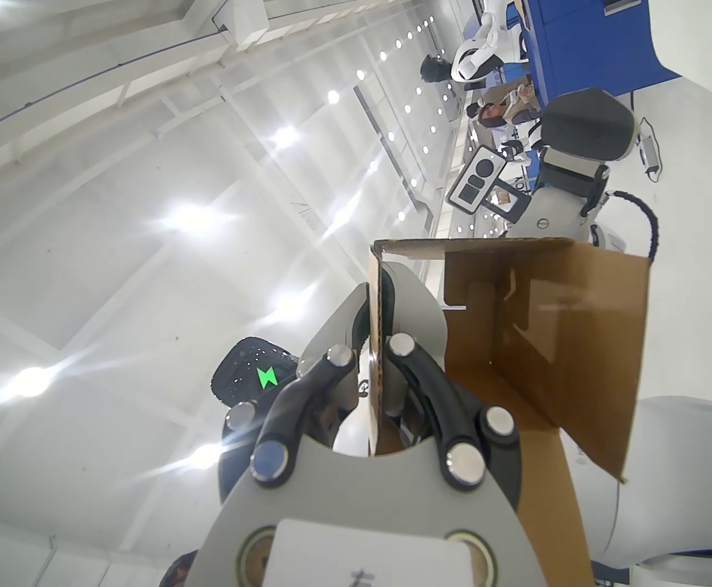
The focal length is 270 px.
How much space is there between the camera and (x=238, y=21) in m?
3.458

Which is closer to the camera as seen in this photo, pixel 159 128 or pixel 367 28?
pixel 159 128

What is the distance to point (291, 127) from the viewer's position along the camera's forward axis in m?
4.580

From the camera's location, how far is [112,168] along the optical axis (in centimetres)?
322.9

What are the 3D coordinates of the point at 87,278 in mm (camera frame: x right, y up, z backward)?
(-3488, 63, -3067)

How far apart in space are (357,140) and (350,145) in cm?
24.6

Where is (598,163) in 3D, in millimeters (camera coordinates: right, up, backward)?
(162, 84, -182)

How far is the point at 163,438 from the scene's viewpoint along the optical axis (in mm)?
3467

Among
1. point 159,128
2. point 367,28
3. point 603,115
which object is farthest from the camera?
point 367,28

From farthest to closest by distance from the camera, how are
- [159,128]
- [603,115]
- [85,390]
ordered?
[159,128], [85,390], [603,115]

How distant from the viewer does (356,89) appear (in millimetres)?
5474

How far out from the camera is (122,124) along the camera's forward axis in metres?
3.290

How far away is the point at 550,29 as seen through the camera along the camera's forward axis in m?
0.803

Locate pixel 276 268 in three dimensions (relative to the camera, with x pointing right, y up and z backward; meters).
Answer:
(-1.465, 0.249, -4.416)

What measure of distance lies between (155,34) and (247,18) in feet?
4.284

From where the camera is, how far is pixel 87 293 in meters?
3.060

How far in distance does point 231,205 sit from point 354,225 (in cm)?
223.7

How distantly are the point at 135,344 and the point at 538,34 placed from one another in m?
4.714

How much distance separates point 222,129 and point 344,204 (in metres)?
2.343

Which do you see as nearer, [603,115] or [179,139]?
[603,115]

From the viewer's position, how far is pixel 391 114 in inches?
237.05

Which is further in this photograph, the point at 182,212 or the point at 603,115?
the point at 182,212

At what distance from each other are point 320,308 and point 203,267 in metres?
1.995
